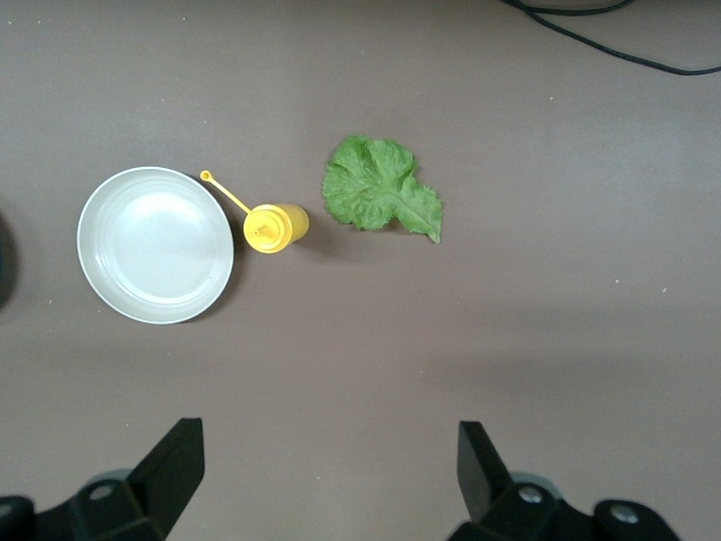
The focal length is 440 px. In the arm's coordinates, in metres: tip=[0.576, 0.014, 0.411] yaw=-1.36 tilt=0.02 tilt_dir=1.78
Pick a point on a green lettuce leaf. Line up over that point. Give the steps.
Green lettuce leaf: at (372, 188)
Going straight down, the gripper lands at: (358, 281)
Error right in the image ≈ 0.019 m
Error up in the image ≈ 0.118 m
Image right, in the arm's axes = (cos(yaw), sin(yaw)) = (cos(-1.36), sin(-1.36)) = (0.209, -0.978)
Image up, in the arm's axes = (-sin(yaw), cos(yaw)) = (0.978, 0.209)
Move = error right × image right + error up × image up = 0.019 × (0.209, -0.978) + 0.118 × (0.978, 0.209) = (0.119, 0.006) m
New position = tip + move = (0.576, 0.014) + (0.119, 0.006) = (0.695, 0.020) m
Length of the move = √(0.119² + 0.006²) = 0.119 m
Lined up before moving (within 0.02 m)? 0.119 ≥ 0.02, so no
